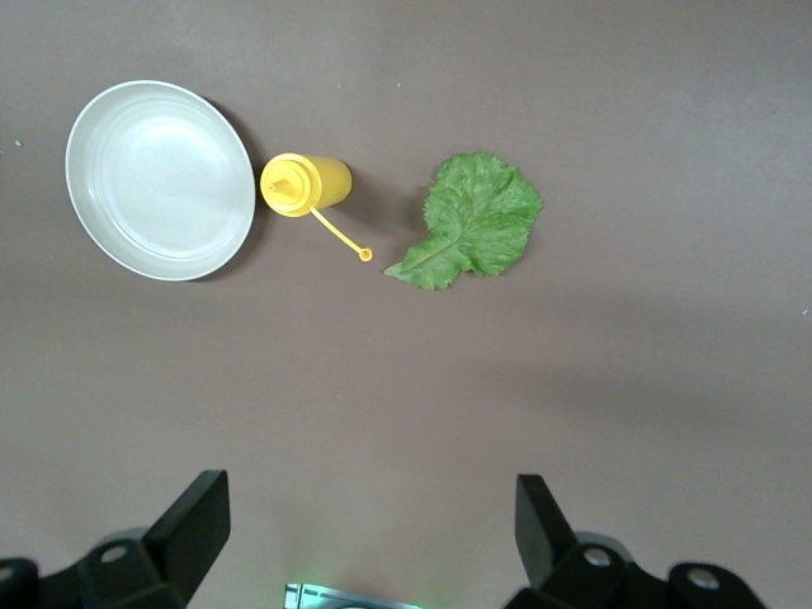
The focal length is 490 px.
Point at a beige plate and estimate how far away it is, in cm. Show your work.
Position in the image: (159, 178)
Endpoints: (102, 93), (219, 268)
Apparent size = √((219 - 102)² + (268 - 93)²) = 211 px
True size ≈ 20.1 cm
Distance from the camera = focal length × true size / apparent size = 490 × 20.1 / 211 = 46.7 cm
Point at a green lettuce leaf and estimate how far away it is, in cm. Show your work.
Position in the image: (473, 218)
Endpoints: (440, 288), (506, 163)
Apparent size = √((506 - 440)² + (288 - 163)²) = 141 px
True size ≈ 14.2 cm
Distance from the camera = focal length × true size / apparent size = 490 × 14.2 / 141 = 49.3 cm
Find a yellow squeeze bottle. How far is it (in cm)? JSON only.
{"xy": [302, 184], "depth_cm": 36.4}
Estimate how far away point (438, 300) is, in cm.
53.6
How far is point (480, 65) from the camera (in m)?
0.47
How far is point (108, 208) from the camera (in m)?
0.52
